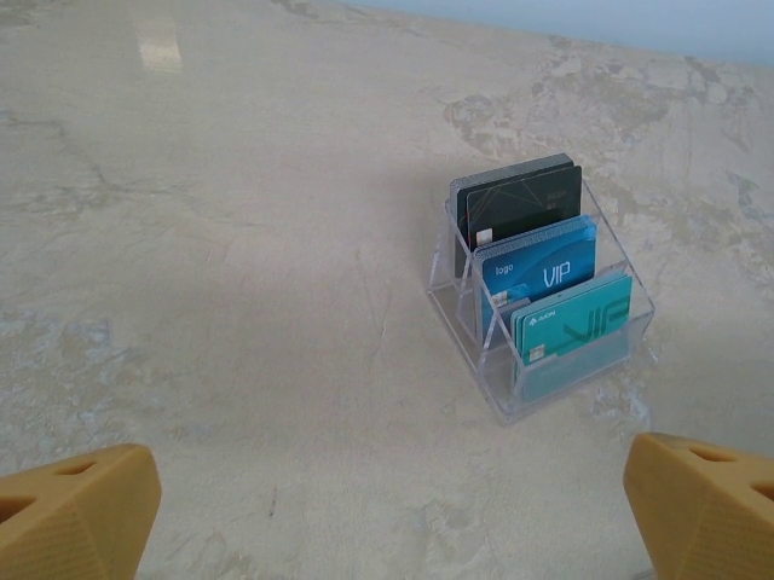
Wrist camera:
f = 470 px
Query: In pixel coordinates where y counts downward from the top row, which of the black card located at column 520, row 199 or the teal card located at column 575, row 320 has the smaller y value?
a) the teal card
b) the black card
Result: b) the black card
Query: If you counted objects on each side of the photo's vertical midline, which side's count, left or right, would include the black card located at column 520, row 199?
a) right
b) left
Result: a) right
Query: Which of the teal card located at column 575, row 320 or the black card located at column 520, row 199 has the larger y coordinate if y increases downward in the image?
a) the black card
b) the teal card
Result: b) the teal card
